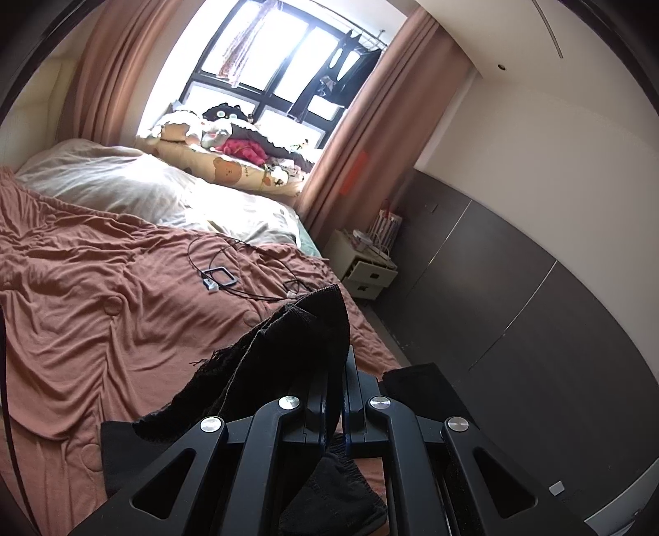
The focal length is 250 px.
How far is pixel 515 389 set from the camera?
1051 millimetres

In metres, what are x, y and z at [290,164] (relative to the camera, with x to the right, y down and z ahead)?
(-0.272, -0.823, 1.564)

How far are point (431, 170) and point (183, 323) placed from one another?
6.111 ft

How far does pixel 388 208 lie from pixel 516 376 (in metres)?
1.45

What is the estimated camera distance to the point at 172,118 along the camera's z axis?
3.396 feet

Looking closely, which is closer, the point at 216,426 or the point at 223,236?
the point at 216,426

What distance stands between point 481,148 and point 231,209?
1.64 m

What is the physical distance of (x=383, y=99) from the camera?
126.7 centimetres

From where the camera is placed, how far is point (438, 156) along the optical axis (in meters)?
1.62

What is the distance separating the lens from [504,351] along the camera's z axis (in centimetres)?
115.5

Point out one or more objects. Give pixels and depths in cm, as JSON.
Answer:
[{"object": "pants", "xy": [304, 342], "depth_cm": 9.8}]

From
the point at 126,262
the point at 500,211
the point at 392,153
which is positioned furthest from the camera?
the point at 392,153

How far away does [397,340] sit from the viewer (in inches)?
69.40

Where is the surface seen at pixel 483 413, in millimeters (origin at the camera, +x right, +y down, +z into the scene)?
(899, 744, 1170)

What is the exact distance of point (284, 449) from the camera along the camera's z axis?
64 millimetres

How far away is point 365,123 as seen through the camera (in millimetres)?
1348

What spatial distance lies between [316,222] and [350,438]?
168.1cm

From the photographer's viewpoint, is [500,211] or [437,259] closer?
[500,211]
